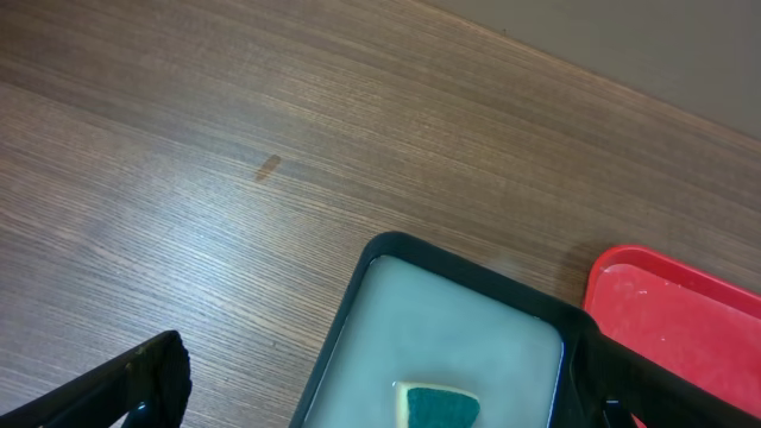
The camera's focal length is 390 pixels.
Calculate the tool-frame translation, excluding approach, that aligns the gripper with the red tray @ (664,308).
Right by 24.9 centimetres; down by 14.9 centimetres.
